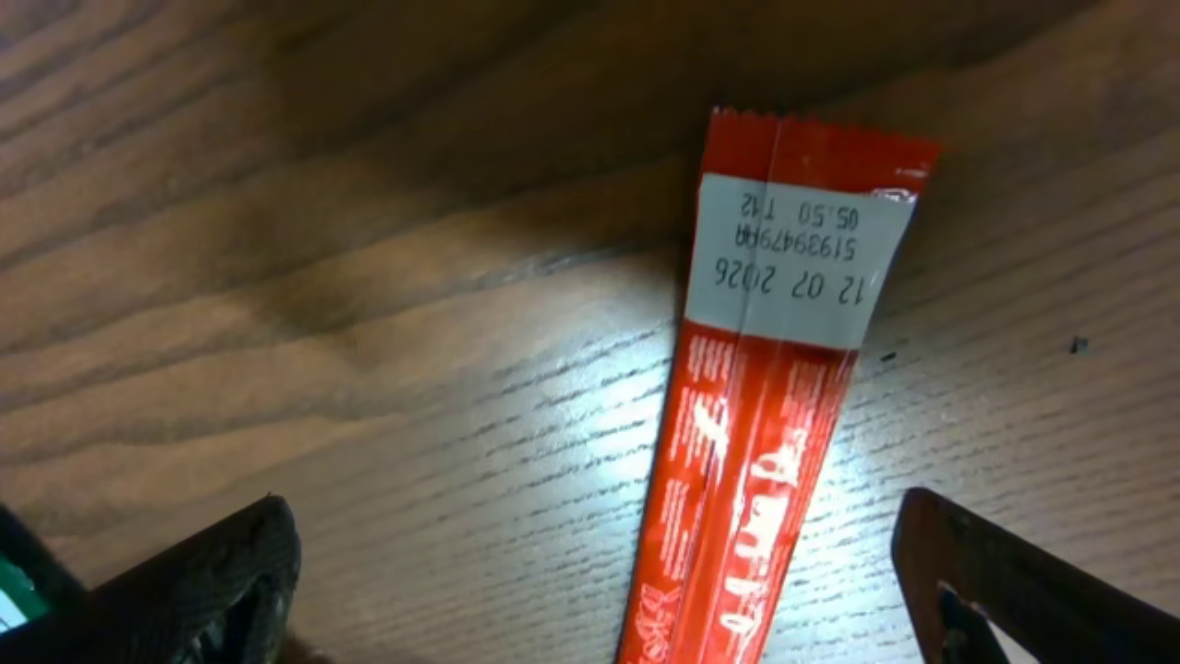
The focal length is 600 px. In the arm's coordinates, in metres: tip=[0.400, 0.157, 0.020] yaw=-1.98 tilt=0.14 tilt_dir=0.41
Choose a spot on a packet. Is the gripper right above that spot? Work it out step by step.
Packet: pixel (814, 185)
Where the gripper would land: (599, 449)
Error right in the image ≈ 0.034 m
Error up in the image ≈ 0.055 m
Image right, in the arm's axes = (cos(yaw), sin(yaw)) = (cos(-1.98), sin(-1.98)) = (-0.398, -0.917)
Image up, in the arm's axes = (-sin(yaw), cos(yaw)) = (0.917, -0.398)
Move = error right · image right + error up · image up = 0.034 · (-0.398, -0.917) + 0.055 · (0.917, -0.398) = (0.037, -0.053) m
Goal = tip + move = (0.400, 0.157) + (0.037, -0.053) = (0.437, 0.104) m
Distance to move = √(0.037² + (-0.053)²) = 0.065 m
Lined up (within 0.02 m)? 0.065 ≥ 0.02, so no
